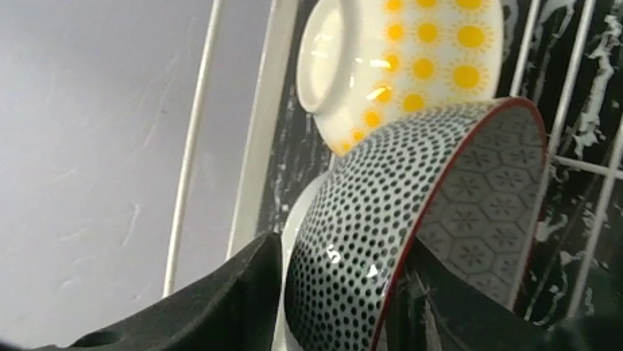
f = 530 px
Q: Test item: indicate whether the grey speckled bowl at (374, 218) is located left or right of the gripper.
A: Right!
